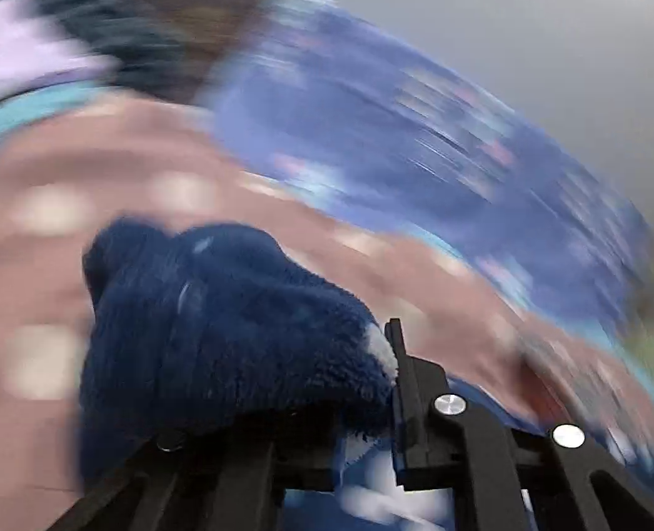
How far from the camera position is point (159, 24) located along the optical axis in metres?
0.731

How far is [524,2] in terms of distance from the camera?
86.4 centimetres

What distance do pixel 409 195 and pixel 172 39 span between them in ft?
2.332

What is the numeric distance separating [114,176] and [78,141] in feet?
0.222

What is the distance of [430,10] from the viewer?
908 millimetres

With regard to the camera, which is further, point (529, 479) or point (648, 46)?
point (648, 46)

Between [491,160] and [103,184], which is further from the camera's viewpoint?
[491,160]

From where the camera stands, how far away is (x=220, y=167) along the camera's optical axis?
591 millimetres

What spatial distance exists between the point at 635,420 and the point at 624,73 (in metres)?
1.177

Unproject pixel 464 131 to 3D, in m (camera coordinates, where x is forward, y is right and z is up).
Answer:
(0.940, 0.363, 0.357)

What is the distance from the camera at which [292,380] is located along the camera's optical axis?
71 mm

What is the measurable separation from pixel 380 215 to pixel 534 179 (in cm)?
50.7

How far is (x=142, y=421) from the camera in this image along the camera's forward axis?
0.072 metres

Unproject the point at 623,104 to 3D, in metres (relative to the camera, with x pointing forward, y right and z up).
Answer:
(0.995, 1.062, 0.569)

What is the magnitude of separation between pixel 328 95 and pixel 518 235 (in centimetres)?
65.7

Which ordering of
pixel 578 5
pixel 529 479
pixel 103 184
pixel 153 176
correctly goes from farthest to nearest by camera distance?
pixel 578 5 → pixel 153 176 → pixel 103 184 → pixel 529 479

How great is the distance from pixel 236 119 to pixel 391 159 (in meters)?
0.392

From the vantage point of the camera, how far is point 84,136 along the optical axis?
39.4cm

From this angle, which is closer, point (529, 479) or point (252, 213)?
point (529, 479)

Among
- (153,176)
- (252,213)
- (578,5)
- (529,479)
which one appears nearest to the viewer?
(529,479)

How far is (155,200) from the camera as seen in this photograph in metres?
0.460

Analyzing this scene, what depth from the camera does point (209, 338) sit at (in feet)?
0.232

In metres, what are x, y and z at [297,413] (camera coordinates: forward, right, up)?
(0.076, -0.007, -0.031)
